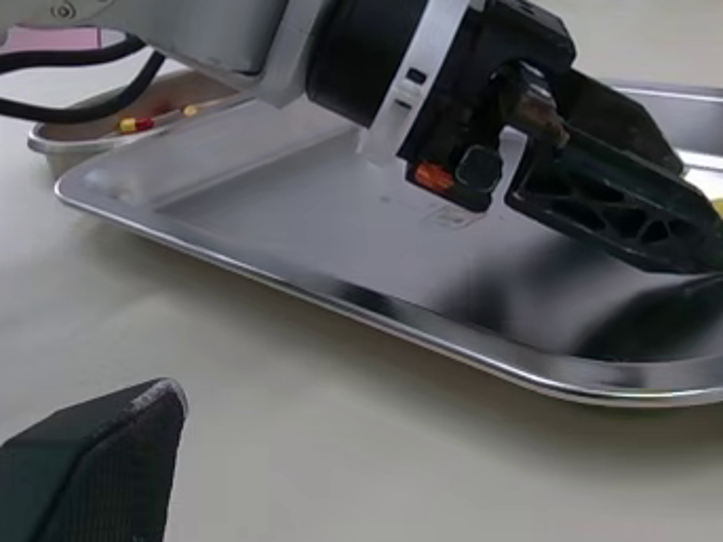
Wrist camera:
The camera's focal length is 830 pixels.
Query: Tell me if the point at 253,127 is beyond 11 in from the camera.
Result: Yes.
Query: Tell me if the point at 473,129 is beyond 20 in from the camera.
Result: No.
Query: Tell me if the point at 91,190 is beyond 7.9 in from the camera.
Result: Yes.
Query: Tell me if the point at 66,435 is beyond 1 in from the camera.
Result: Yes.
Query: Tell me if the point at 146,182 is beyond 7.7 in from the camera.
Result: Yes.
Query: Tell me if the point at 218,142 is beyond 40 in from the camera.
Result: No.
